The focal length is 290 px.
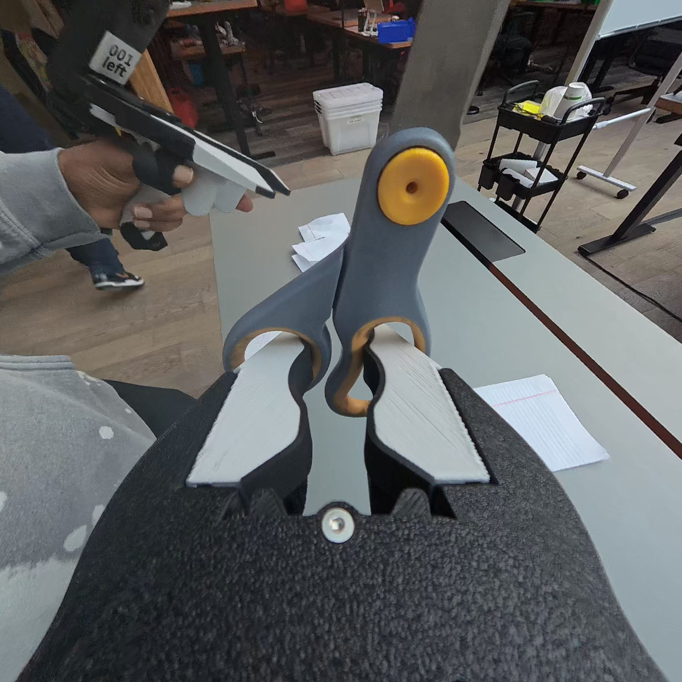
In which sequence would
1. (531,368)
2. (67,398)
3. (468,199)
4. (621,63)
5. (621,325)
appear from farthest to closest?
(621,63)
(468,199)
(621,325)
(531,368)
(67,398)

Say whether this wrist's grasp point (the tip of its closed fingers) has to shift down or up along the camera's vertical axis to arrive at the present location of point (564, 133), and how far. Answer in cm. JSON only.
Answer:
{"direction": "up", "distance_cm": 91.9}

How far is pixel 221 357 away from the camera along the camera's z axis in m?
1.451

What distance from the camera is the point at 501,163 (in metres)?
1.643

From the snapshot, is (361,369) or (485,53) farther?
(361,369)

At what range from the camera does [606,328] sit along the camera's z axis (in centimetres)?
51.7

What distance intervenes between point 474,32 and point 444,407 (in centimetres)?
8.8

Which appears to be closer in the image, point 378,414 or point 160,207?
point 378,414

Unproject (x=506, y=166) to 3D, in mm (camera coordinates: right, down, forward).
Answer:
(945, -997, 1632)

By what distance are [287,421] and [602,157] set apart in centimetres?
371.9

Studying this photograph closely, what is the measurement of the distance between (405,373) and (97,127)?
32.9 cm

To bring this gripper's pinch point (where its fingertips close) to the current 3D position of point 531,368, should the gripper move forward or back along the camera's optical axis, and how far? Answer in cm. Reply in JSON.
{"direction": "forward", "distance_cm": 32.6}

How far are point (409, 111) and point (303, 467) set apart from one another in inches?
3.66

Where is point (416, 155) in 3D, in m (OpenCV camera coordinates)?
(0.018, -0.045, 0.069)

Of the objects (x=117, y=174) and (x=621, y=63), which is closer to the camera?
(x=117, y=174)

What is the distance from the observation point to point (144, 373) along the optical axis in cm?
142.2

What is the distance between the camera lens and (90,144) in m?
0.250

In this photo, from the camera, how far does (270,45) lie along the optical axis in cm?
482.6

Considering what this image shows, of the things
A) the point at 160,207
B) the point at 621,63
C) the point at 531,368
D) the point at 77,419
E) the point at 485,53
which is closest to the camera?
the point at 485,53

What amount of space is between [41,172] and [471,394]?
0.356 m

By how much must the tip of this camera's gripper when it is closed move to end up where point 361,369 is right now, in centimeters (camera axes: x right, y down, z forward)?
(0.9, 2.6, -3.5)

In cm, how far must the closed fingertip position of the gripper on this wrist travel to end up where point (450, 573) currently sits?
12.0

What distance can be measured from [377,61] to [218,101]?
7.862 feet

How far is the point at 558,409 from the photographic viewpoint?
435 mm

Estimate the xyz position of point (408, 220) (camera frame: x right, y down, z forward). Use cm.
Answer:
(1.9, -3.3, 7.9)

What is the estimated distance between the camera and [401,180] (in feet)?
0.243

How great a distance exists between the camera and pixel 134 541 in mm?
53
